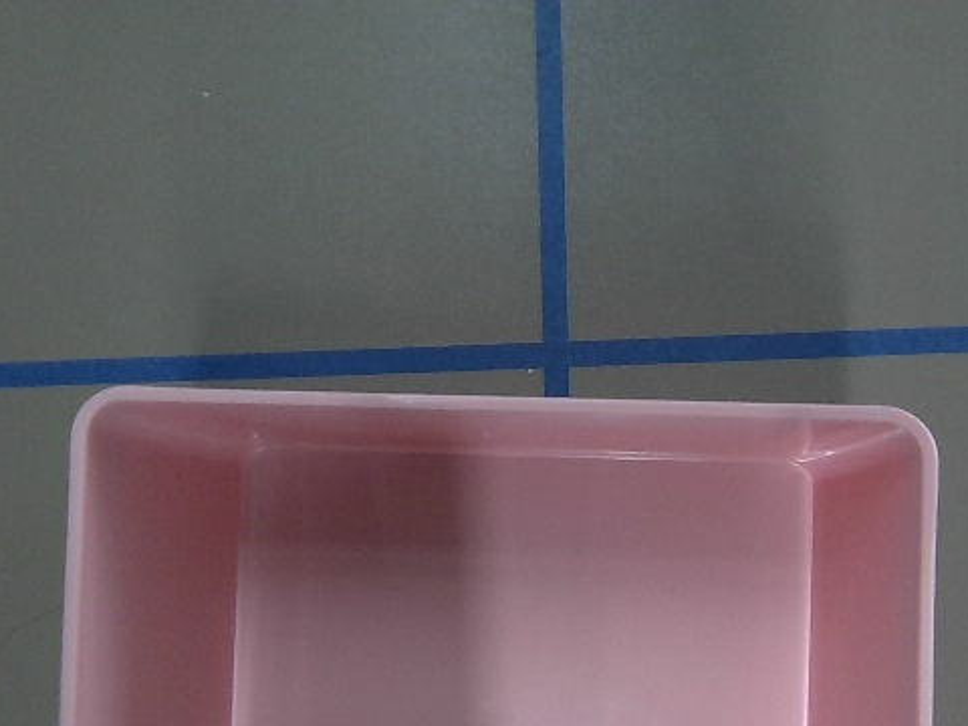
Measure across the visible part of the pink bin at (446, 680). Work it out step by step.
True span ≈ 24.7 cm
Edges: (64, 677), (929, 694)
Apparent span = √((929 - 64)² + (694 - 677)²) = 865 px
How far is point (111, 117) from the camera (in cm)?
37.5
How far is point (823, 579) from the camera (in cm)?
35.0
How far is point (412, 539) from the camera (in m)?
0.36
